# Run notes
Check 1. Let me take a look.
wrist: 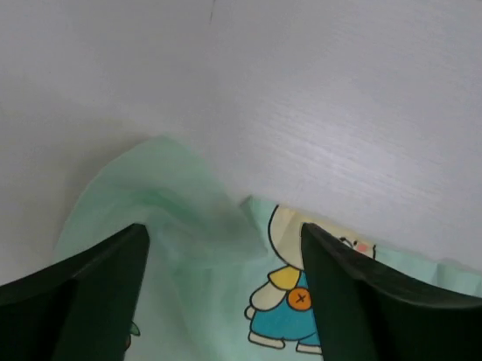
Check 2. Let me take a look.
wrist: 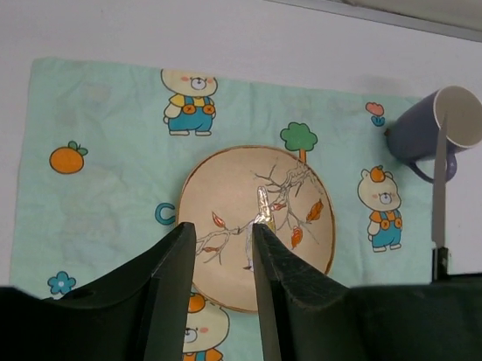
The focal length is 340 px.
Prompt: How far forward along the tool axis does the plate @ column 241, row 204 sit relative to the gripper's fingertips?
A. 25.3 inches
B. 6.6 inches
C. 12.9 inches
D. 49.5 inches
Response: B

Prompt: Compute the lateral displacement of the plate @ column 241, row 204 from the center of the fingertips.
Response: Right: 0.6 inches

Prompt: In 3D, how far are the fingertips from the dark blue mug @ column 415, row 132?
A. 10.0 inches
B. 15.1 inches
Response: B

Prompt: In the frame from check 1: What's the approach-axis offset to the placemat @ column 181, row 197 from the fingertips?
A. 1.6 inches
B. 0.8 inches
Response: A

